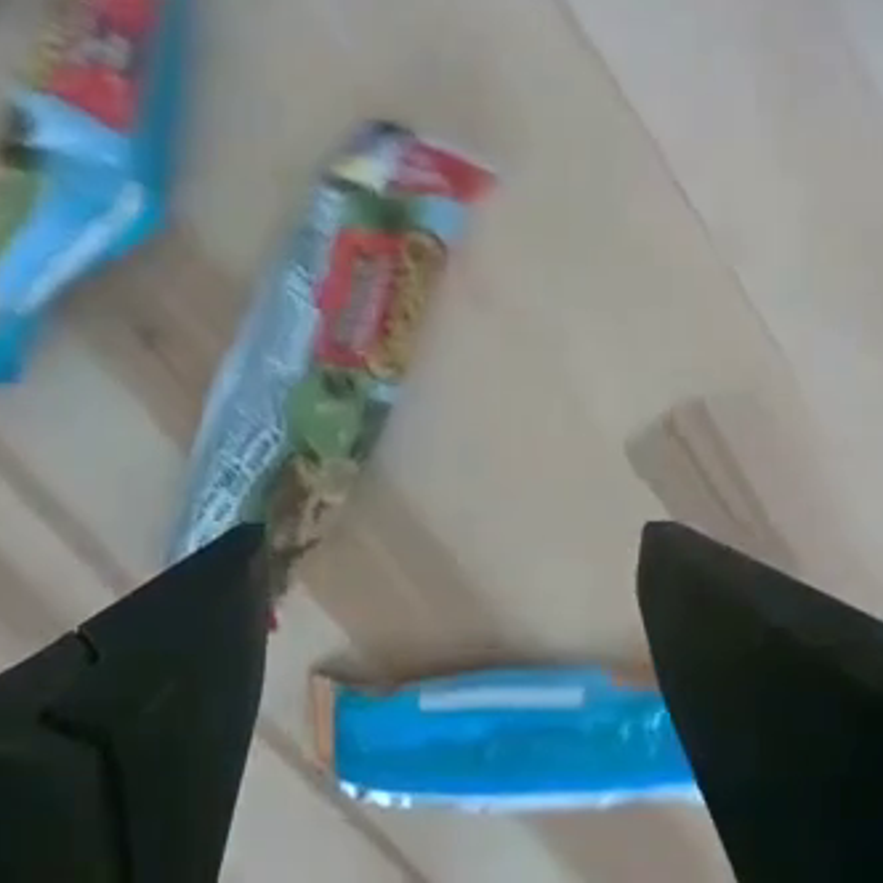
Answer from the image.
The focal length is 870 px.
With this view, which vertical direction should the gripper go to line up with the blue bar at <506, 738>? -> Down
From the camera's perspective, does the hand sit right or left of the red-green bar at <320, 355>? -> Right
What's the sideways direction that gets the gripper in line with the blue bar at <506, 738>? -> Right
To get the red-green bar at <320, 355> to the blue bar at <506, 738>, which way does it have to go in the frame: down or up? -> Down
